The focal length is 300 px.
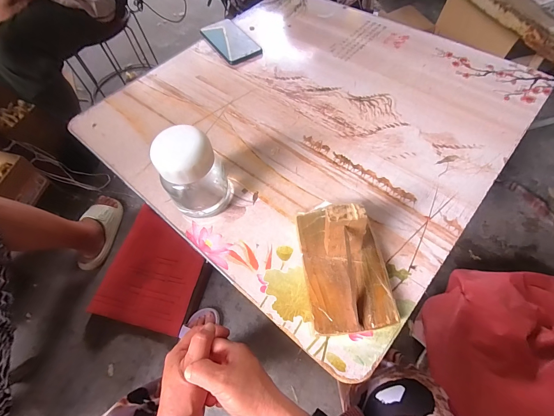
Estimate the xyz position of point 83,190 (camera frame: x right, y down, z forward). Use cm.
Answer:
(-69.5, -6.3, 106.6)

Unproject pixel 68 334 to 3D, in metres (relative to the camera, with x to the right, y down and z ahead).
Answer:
(-0.589, 0.358, 0.839)

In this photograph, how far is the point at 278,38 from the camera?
60.8 centimetres

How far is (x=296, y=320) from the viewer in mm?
324

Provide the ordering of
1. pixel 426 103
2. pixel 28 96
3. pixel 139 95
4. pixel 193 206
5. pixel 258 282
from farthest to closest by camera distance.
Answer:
pixel 28 96, pixel 139 95, pixel 426 103, pixel 193 206, pixel 258 282

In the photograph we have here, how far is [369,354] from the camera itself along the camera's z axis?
30.3cm

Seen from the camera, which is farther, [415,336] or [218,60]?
[415,336]

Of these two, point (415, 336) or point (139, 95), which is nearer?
point (139, 95)

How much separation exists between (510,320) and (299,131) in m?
0.545

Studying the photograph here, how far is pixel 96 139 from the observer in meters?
0.497

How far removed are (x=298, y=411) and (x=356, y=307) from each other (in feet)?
0.379

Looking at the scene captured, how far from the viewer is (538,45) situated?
75.0 centimetres

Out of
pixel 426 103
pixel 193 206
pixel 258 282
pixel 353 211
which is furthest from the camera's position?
pixel 426 103

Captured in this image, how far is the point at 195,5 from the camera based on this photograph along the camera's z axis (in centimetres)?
171.6

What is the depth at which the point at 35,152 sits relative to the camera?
960mm

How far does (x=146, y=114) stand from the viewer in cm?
51.4

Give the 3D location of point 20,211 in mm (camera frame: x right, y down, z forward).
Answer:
(-652, 8, 753)

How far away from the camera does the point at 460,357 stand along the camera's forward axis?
542 millimetres

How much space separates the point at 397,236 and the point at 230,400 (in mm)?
259

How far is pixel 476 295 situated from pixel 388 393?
425 millimetres

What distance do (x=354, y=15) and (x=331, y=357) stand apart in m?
0.660

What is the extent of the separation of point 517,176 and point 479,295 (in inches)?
21.66

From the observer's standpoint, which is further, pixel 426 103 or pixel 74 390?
pixel 74 390
